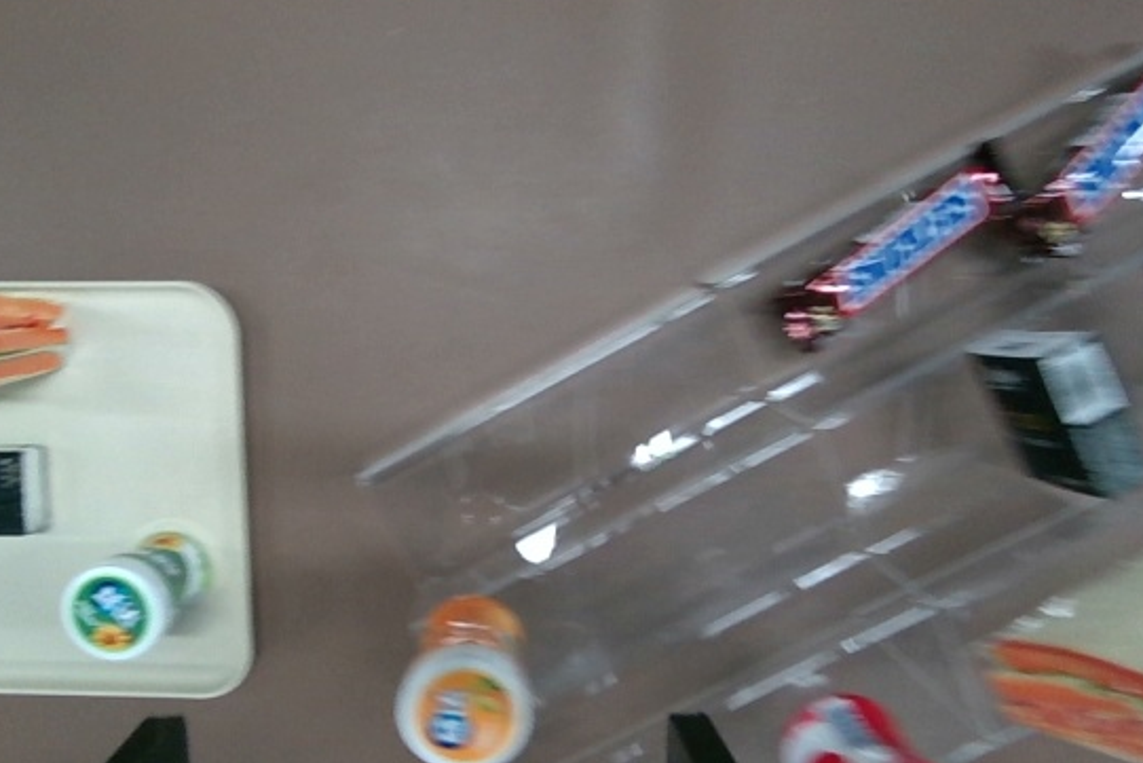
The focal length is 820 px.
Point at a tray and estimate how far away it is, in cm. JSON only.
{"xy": [119, 398], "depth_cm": 51.0}
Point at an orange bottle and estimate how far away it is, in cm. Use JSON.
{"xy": [467, 702], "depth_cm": 34.8}
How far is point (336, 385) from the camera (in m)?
0.51
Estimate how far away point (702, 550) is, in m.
0.51
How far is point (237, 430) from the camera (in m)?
0.51
